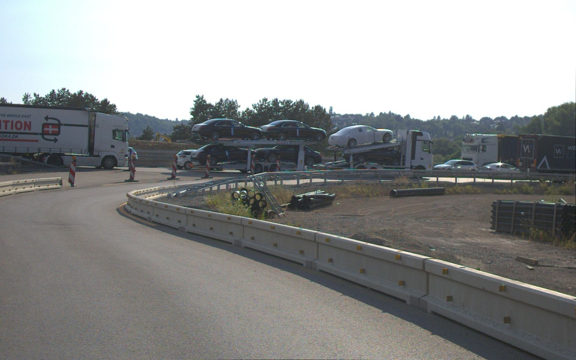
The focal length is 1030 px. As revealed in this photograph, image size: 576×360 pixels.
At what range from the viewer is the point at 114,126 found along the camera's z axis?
6964 cm

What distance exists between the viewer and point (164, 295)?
11.5 m

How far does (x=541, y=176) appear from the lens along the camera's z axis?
79.9 m

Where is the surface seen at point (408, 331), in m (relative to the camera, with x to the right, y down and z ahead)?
(1.09, 1.37, 9.11)

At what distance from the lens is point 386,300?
36.7 ft

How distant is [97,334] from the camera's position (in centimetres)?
892

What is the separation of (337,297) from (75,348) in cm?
381

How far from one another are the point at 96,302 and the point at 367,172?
192 ft

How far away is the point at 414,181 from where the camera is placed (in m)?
71.9

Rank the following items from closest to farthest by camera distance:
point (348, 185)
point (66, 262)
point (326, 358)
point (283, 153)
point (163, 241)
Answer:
1. point (326, 358)
2. point (66, 262)
3. point (163, 241)
4. point (348, 185)
5. point (283, 153)

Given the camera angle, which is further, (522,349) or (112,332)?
(112,332)

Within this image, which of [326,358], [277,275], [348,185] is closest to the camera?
[326,358]

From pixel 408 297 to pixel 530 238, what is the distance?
2015cm

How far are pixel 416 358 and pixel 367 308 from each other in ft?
8.80

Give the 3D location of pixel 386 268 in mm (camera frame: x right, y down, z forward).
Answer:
(1151, 1051, 11775)

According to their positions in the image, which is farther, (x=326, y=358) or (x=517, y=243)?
(x=517, y=243)

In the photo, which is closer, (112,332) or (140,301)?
(112,332)

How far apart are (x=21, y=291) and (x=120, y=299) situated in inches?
53.5

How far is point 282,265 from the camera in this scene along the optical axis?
14917mm

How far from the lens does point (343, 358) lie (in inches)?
307

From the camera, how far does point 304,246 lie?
15.2 meters

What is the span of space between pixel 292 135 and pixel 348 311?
6564cm

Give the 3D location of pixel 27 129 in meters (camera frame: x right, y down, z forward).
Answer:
(-16.82, -3.02, 66.79)
